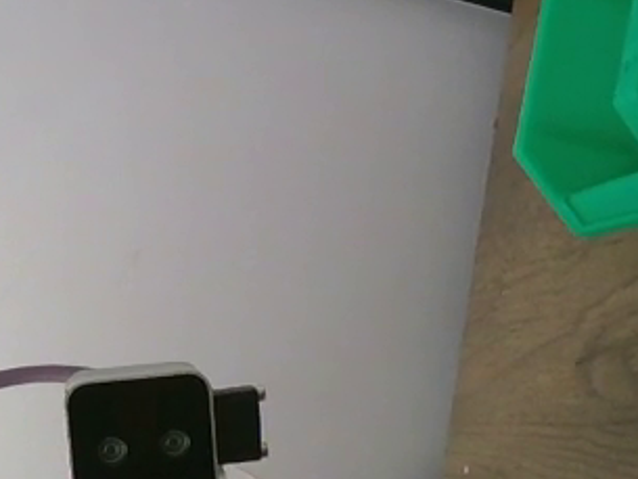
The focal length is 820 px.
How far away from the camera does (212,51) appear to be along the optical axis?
2.618ft

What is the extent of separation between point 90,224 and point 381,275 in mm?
276

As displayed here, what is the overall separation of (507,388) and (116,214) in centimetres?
37.8

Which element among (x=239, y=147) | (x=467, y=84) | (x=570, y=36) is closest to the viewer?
(x=570, y=36)

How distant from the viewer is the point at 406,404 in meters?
0.765

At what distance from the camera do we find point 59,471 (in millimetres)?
680

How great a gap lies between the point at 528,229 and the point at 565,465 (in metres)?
0.206

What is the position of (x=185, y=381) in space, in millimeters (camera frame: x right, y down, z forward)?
(-39, 41, 232)

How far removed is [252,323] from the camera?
2.465 ft

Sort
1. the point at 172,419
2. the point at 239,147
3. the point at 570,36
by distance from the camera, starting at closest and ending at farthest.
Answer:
the point at 172,419 → the point at 570,36 → the point at 239,147

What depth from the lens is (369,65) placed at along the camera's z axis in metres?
0.830

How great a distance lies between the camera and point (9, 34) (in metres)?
0.759

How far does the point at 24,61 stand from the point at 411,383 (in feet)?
1.537

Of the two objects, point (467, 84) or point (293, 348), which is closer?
point (293, 348)

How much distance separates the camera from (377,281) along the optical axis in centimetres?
78.5

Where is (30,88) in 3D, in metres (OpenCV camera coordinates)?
(-0.266, -0.138, 0.753)

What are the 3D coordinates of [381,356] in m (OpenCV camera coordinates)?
(0.059, 0.112, 0.770)

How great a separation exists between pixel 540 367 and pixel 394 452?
230 mm

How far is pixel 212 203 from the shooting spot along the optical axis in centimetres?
76.7

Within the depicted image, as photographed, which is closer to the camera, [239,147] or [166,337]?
[166,337]

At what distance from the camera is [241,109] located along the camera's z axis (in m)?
0.792

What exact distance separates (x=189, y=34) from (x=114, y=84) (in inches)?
3.47
